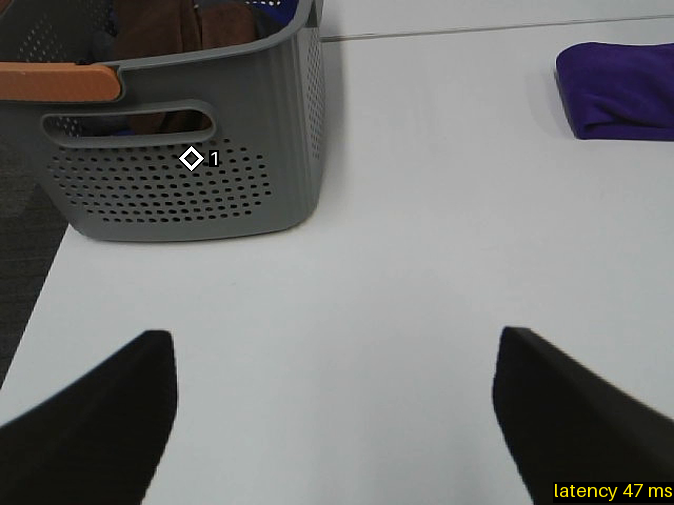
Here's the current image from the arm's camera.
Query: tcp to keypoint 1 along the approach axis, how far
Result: 28.5cm
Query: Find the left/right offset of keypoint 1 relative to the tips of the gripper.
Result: left by 10.4cm
